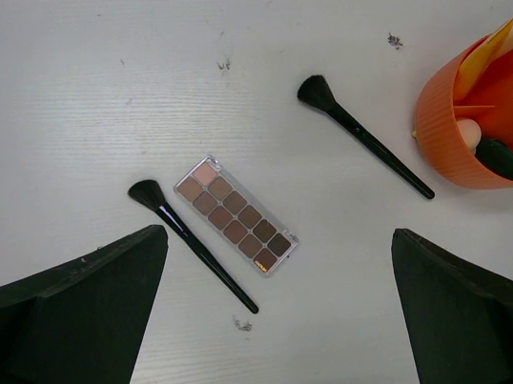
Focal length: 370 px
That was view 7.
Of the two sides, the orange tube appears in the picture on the right.
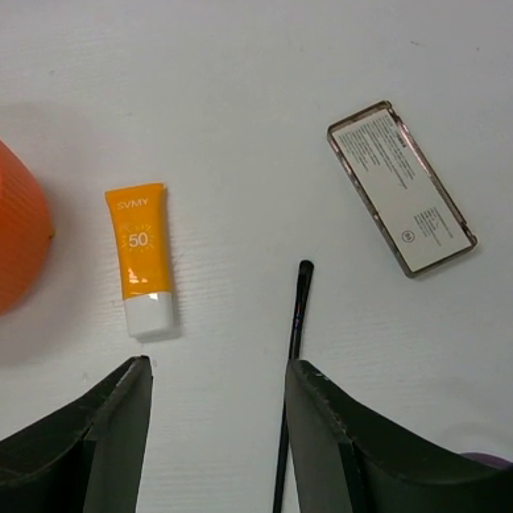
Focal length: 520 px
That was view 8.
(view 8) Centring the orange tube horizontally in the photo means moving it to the right.
